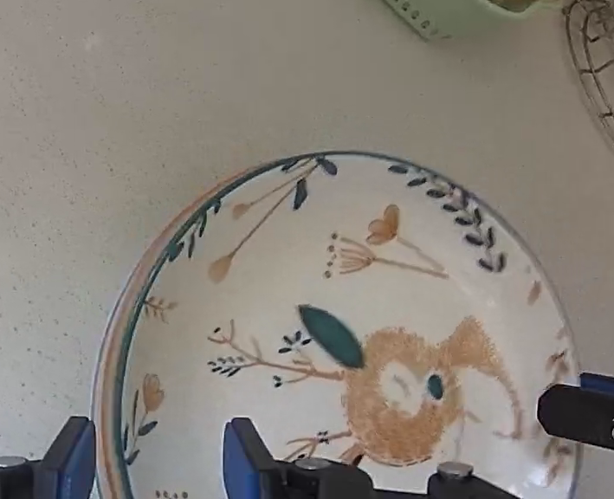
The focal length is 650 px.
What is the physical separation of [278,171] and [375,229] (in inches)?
1.86

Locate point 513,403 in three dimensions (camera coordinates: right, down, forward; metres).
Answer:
(0.082, 0.057, 0.238)

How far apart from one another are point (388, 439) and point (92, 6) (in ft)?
0.708

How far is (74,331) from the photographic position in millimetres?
219

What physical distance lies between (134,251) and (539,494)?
0.610ft

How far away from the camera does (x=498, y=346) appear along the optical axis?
24.3 cm

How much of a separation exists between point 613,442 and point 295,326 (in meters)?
0.124

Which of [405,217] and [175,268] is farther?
[405,217]

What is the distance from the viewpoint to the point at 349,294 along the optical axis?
9.29 inches

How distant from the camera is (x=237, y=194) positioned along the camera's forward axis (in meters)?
0.207

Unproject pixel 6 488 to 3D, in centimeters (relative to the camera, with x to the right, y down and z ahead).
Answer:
(-4.6, 3.8, 8.9)

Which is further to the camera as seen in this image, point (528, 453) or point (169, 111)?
point (169, 111)

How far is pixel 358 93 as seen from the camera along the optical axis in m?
0.312

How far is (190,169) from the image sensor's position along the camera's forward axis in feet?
0.851

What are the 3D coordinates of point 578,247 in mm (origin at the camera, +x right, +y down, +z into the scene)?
(160, -3, 356)

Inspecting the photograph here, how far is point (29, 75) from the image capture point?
239mm

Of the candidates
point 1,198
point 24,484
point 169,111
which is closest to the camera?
point 24,484

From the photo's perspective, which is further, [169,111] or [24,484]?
[169,111]

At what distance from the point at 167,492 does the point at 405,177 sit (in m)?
0.134

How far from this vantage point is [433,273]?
249 millimetres

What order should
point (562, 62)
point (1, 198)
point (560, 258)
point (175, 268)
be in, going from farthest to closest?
1. point (562, 62)
2. point (560, 258)
3. point (1, 198)
4. point (175, 268)

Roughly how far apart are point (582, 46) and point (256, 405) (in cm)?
36.9

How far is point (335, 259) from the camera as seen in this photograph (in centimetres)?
23.7
